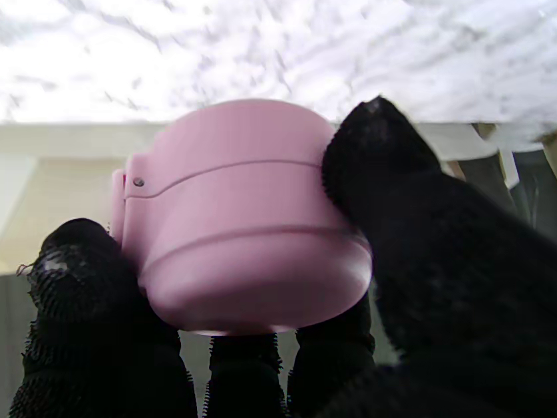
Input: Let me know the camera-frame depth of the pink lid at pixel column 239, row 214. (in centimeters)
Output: 8.7
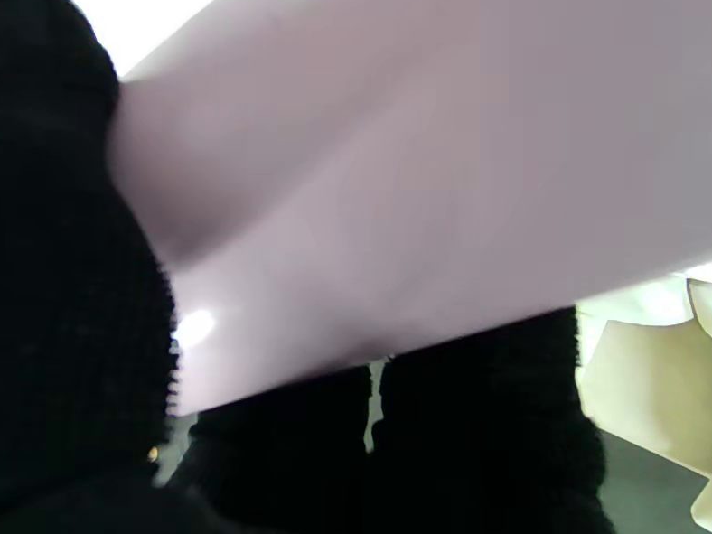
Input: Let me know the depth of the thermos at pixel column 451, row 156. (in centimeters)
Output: 7.2
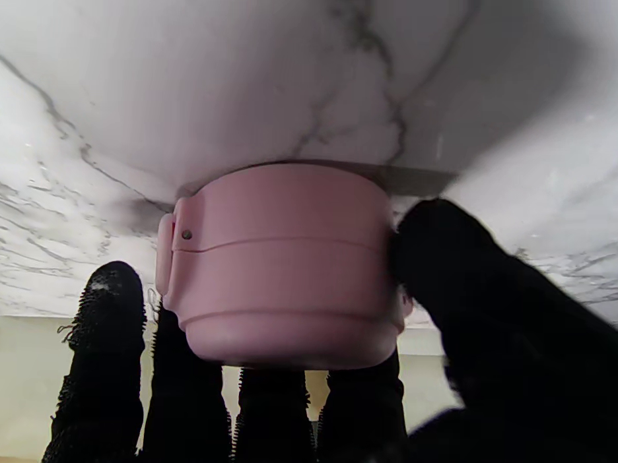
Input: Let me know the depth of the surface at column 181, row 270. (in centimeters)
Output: 8.4
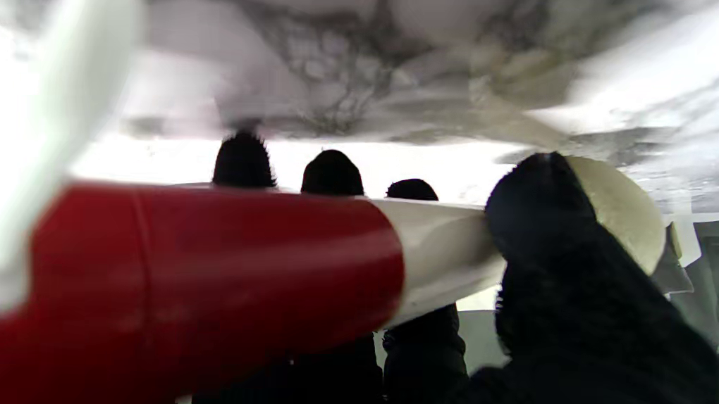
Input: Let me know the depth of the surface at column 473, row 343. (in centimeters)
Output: 78.6
